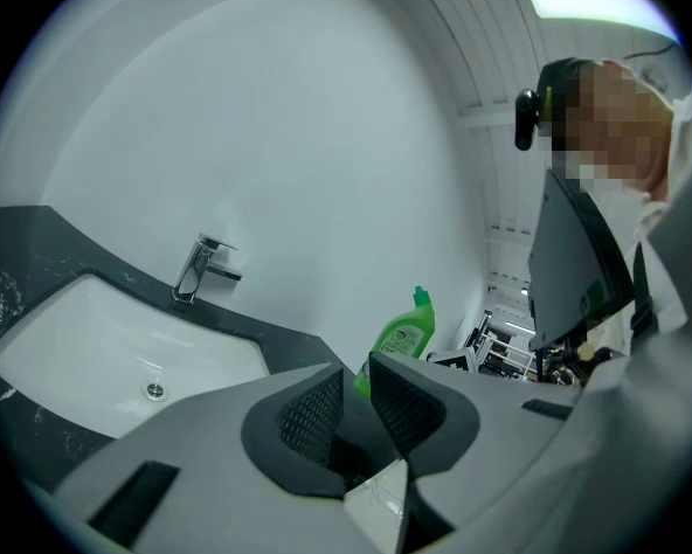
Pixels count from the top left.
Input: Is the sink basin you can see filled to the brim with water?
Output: No, the sink basin is empty.
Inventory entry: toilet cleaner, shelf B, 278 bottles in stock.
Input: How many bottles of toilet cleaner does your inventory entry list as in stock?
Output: 278 bottles
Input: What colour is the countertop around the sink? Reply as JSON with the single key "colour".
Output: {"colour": "dark grey"}
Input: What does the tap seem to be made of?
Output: Shiny chrome-like metal
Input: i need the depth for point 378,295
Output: 0.883 m.
